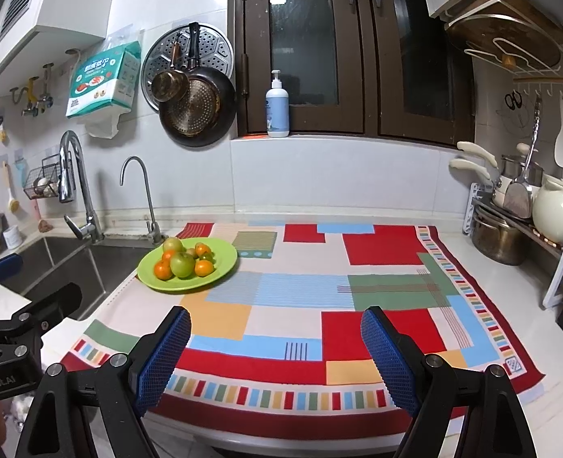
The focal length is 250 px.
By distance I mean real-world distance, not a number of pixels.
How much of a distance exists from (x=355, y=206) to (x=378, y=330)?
0.625 meters

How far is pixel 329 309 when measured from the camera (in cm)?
39.0

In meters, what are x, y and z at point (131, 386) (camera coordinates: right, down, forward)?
(-0.048, 0.050, 0.058)

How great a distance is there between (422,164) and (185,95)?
67.2cm

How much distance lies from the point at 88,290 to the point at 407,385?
2.054 ft

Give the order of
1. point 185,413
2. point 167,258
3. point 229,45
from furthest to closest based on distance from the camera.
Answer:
point 229,45, point 167,258, point 185,413

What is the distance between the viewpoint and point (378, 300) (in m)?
0.403

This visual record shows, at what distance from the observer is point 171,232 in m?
0.709

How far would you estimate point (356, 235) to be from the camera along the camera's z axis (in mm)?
641

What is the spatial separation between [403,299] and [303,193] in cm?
39.8

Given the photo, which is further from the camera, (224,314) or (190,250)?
(190,250)

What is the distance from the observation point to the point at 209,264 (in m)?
0.473

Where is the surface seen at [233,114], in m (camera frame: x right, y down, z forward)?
(-0.124, -0.305, 0.609)

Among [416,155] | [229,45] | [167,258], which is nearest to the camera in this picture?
[167,258]

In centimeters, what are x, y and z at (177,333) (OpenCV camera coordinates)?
(-4.4, 4.4, 9.3)

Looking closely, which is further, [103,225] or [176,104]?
[103,225]

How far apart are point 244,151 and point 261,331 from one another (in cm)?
47.9

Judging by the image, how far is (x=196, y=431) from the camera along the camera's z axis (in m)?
0.191

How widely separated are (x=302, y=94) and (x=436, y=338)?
679 millimetres

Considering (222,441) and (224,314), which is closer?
(222,441)

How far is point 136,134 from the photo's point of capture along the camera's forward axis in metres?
0.650

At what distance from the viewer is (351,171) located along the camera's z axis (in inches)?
25.56

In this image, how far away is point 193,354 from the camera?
298mm
